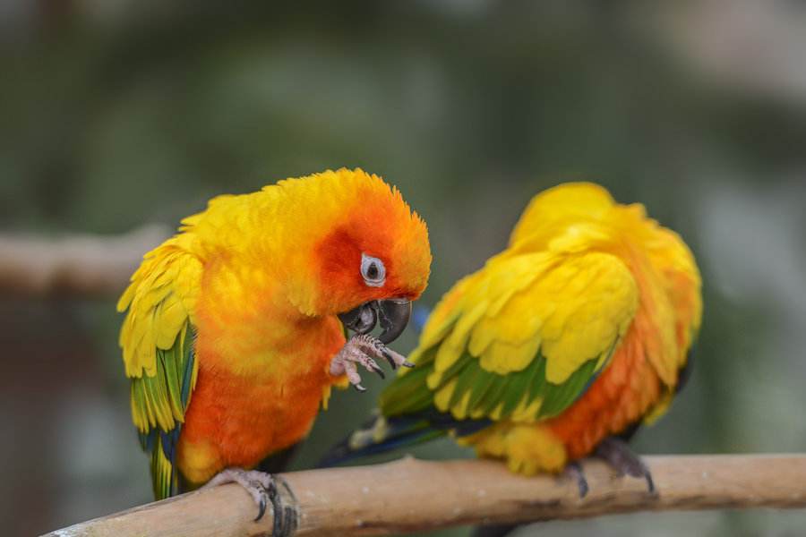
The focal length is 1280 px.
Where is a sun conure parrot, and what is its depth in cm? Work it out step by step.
Location: (552, 341)
Endpoints: (323, 462), (686, 247)
Size in pixels = √((686 - 323)² + (462 - 247)²) = 422 px
Real size ≈ 20.0 cm
Distance from the camera = focal length × real size / size in pixels = 1280 × 20.0 / 422 = 60.7 cm
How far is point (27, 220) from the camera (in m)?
0.73
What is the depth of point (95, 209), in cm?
74.5
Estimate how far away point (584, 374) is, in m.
0.59
